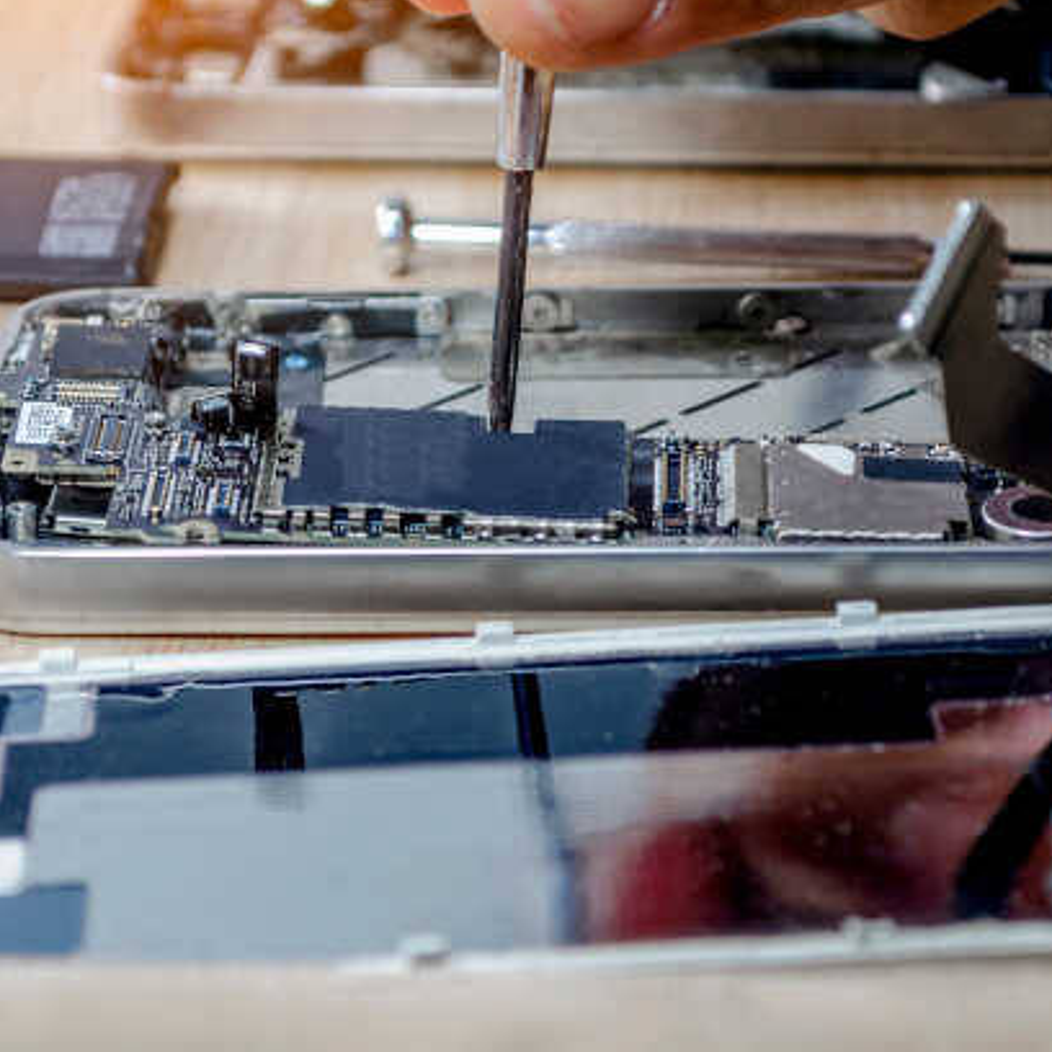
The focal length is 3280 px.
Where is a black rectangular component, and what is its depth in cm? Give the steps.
Pixel: (460, 465)
Edge pixels: (302, 455), (627, 473)
Span in the image = sqrt((627 - 302)**2 + (473 - 455)**2) = 325 px
Physical span ~ 2.8 cm
Distance = focal length * physical span / span in the image = 3280 * 2.8 / 325 = 28.3 cm
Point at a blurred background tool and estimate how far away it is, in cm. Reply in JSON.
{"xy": [718, 243], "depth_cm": 32.0}
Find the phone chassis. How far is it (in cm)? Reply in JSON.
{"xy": [584, 388], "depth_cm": 30.1}
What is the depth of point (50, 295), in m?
0.315
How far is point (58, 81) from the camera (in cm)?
36.0
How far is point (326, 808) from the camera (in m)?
0.259
